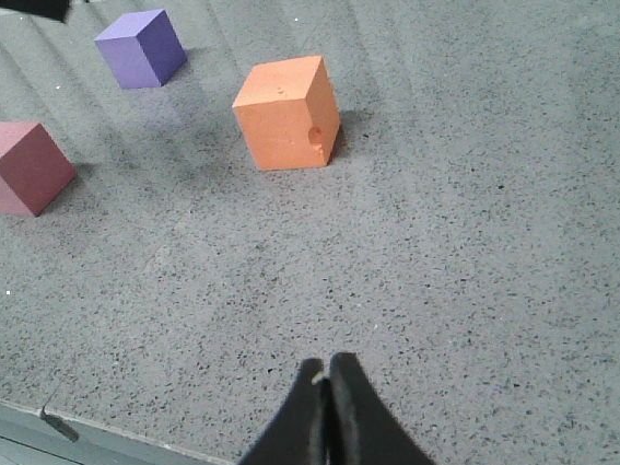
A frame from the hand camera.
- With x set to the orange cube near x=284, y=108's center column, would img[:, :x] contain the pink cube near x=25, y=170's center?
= yes
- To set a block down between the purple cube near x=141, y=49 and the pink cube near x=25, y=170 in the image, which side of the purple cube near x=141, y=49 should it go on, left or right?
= left
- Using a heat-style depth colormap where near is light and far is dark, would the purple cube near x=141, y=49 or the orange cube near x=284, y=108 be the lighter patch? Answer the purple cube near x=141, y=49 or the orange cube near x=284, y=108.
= the orange cube
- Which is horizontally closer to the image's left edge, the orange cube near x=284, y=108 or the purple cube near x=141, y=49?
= the purple cube
